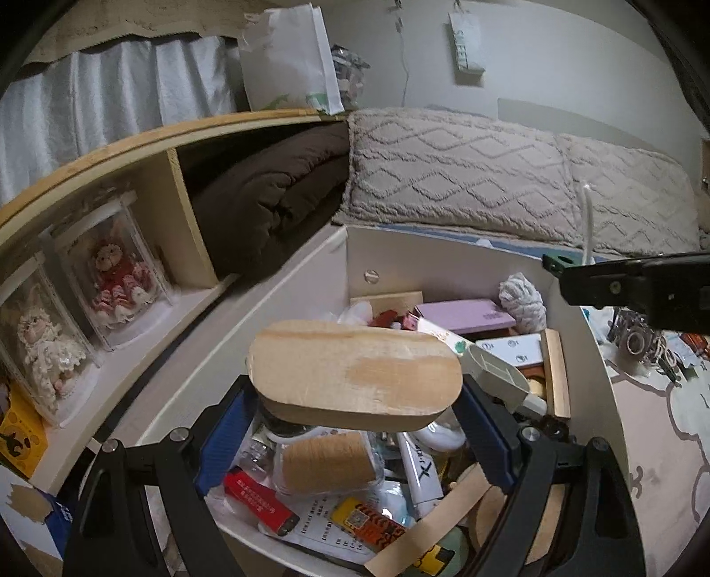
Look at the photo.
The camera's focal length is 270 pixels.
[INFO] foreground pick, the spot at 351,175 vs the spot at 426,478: the spot at 426,478
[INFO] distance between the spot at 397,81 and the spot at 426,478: 131.8 centimeters
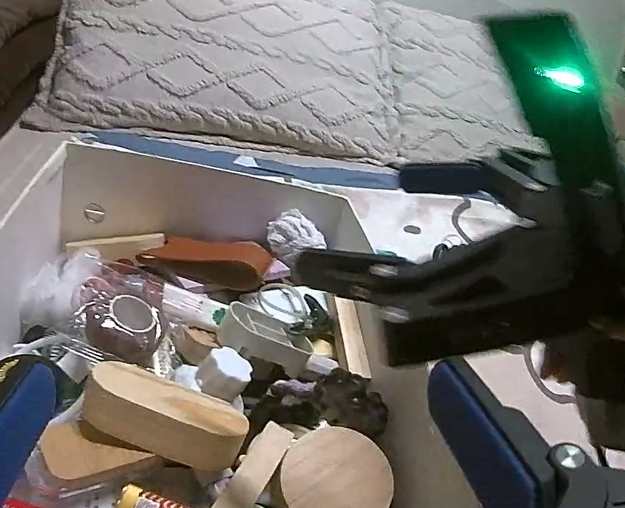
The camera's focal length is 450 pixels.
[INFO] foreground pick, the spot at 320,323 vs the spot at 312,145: the spot at 320,323
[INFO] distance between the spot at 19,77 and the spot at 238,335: 52.3 centimeters
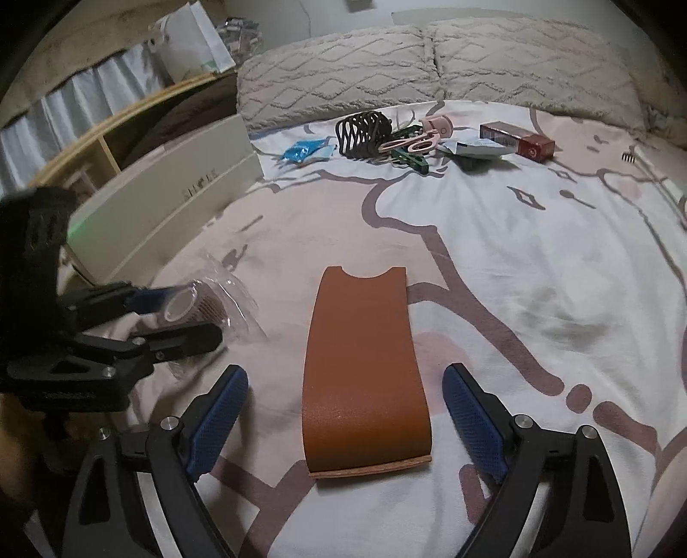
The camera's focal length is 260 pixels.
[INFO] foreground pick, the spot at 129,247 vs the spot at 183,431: the spot at 183,431
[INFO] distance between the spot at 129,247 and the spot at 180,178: 10.4 centimeters
